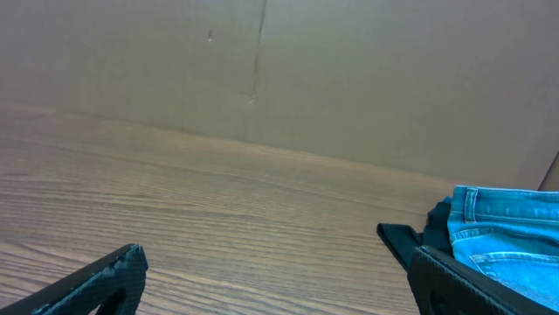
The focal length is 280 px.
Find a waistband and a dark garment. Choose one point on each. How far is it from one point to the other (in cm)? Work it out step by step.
Waistband: at (478, 201), depth ~ 37.9 cm
Dark garment: at (400, 237), depth ~ 39.9 cm
Offset across the image ~ 11.1 cm
Depth offset = 39.9 - 37.9 = 2.0 cm
Straight-line distance = sqrt(offset across the image**2 + depth offset**2) = sqrt(11.1**2 + 2.0**2) = 11.3 cm
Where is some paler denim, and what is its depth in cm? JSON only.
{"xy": [503, 220], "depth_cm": 37.3}
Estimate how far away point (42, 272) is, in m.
0.281
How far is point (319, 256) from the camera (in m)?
0.355
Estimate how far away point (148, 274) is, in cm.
29.6
